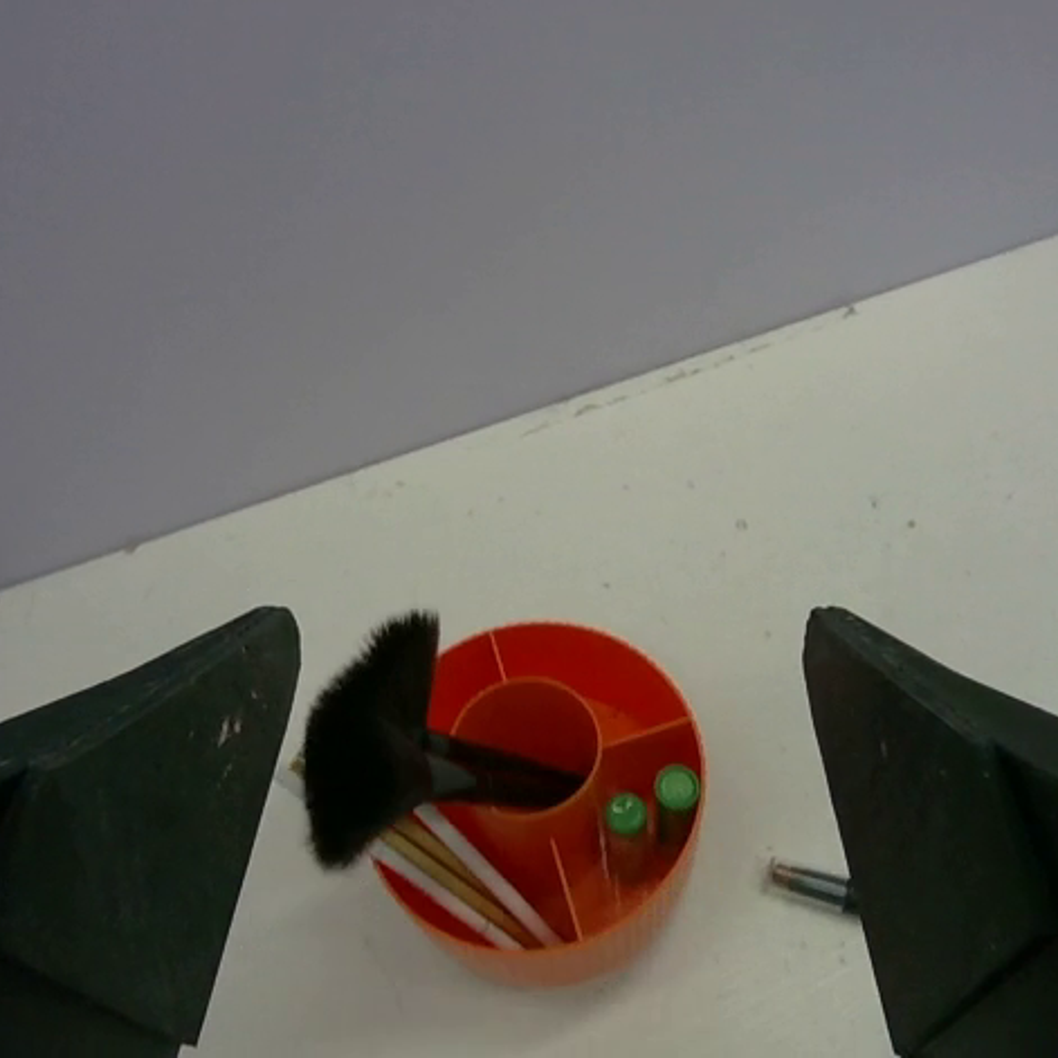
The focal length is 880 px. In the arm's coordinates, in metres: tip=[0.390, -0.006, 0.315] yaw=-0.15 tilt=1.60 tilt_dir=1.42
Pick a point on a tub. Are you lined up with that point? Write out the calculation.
Tub: at (537, 958)
Where the gripper would land if lowered straight down: (622, 1034)
Error right in the picture ≈ -0.028 m
Error up in the picture ≈ 0.009 m
Picture right, in the arm's axes = (cos(yaw), sin(yaw)) = (cos(-0.15), sin(-0.15)) = (0.989, -0.149)
Picture up, in the arm's axes = (-sin(yaw), cos(yaw)) = (0.149, 0.989)
Move = error right × picture right + error up × picture up = -0.028 × (0.989, -0.149) + 0.009 × (0.149, 0.989) = (-0.026, 0.013) m
Target = tip + move = (0.390, -0.006) + (-0.026, 0.013) = (0.364, 0.007) m
Length of the move = √((-0.026)² + 0.013²) = 0.029 m
Lined up (within 0.02 m)? 0.029 ≥ 0.02, so no
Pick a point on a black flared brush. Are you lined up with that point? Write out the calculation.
Black flared brush: at (371, 733)
Where the gripper would land if lowered straight down: (622, 1034)
Error right in the picture ≈ -0.073 m
Error up in the picture ≈ 0.052 m
Picture right, in the arm's axes = (cos(yaw), sin(yaw)) = (cos(-0.15), sin(-0.15)) = (0.989, -0.149)
Picture up, in the arm's axes = (-sin(yaw), cos(yaw)) = (0.149, 0.989)
Move = error right × picture right + error up × picture up = -0.073 × (0.989, -0.149) + 0.052 × (0.149, 0.989) = (-0.064, 0.062) m
Target = tip + move = (0.390, -0.006) + (-0.064, 0.062) = (0.326, 0.056) m
Length of the move = √((-0.064)² + 0.062²) = 0.089 m
Lined up (within 0.02 m)? 0.089 ≥ 0.02, so no
